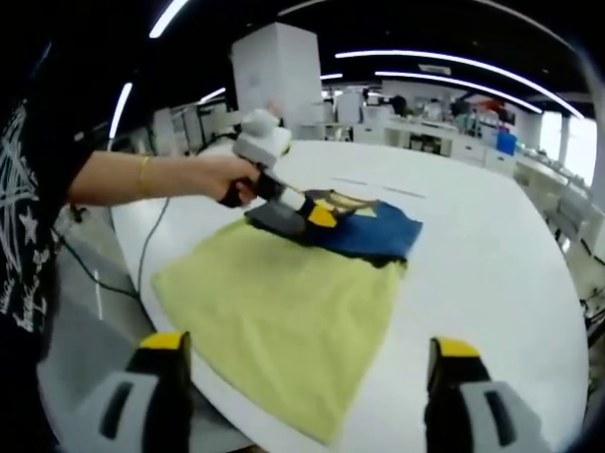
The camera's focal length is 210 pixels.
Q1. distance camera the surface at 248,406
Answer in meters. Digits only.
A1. 0.143

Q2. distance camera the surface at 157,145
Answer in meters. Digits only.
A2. 4.069

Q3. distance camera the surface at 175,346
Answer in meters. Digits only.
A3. 0.076

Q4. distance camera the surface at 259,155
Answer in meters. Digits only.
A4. 0.264

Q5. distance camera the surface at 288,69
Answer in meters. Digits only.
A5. 2.378

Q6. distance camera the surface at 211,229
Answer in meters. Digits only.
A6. 0.439

